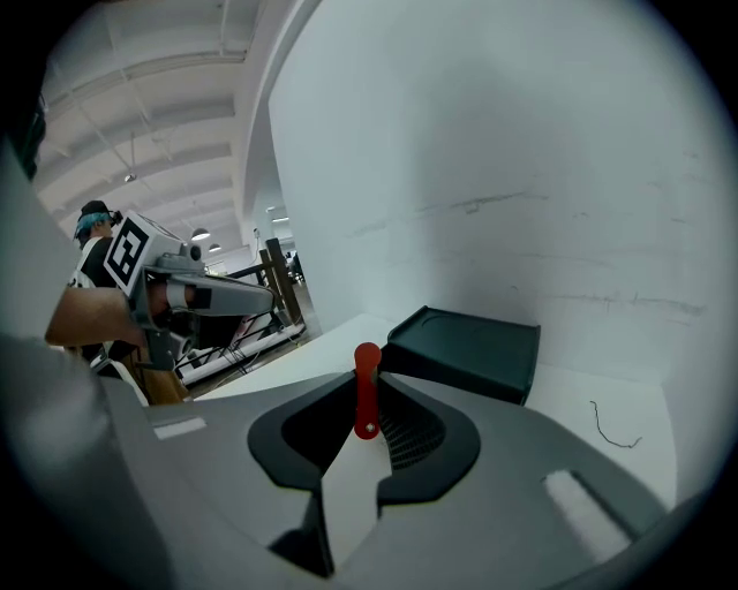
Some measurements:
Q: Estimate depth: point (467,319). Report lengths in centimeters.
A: 30.3
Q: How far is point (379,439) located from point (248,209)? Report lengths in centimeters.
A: 382.3
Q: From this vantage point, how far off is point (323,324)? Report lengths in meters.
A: 1.054
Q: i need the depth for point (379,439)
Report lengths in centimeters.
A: 19.7
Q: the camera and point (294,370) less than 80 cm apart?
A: Yes
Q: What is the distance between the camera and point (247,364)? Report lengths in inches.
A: 73.9
